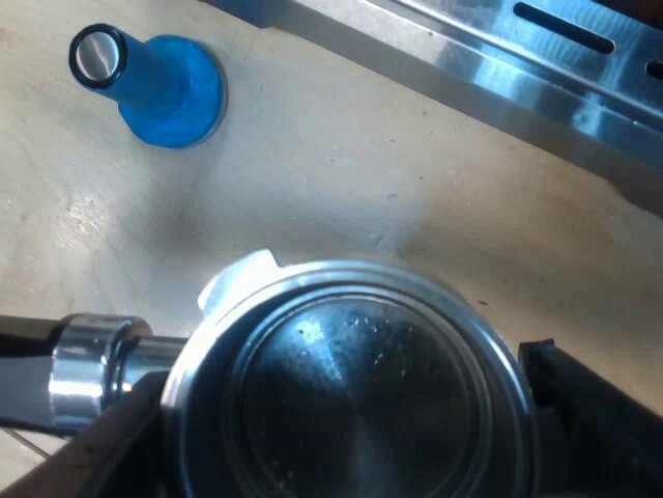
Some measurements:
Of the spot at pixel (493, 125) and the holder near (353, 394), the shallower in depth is the holder near (353, 394).
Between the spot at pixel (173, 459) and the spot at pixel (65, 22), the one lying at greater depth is the spot at pixel (65, 22).
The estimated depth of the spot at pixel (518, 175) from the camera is 27 centimeters.
